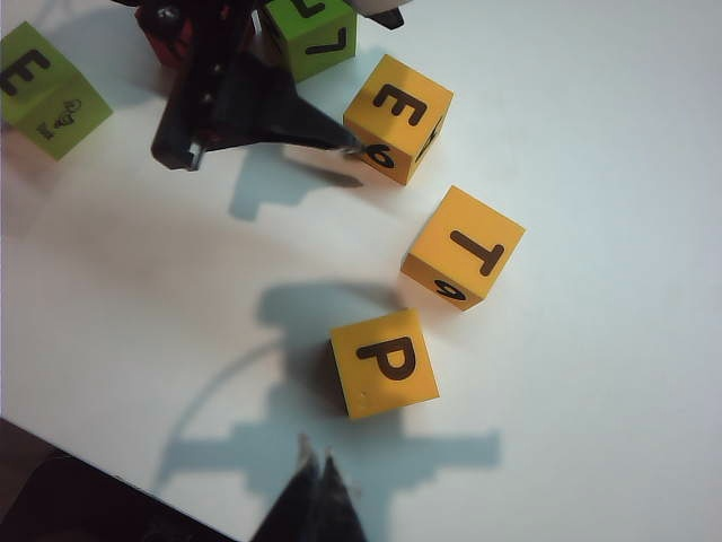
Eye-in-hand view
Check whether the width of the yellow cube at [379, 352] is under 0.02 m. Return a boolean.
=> False
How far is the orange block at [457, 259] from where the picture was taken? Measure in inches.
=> Approx. 11.6 in.
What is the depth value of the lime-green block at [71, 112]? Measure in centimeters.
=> Approx. 32.7 cm.
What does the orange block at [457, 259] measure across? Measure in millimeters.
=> Approx. 50 mm.
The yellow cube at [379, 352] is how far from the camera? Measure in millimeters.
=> Approx. 280 mm.
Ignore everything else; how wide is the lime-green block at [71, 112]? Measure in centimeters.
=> Approx. 5.0 cm.
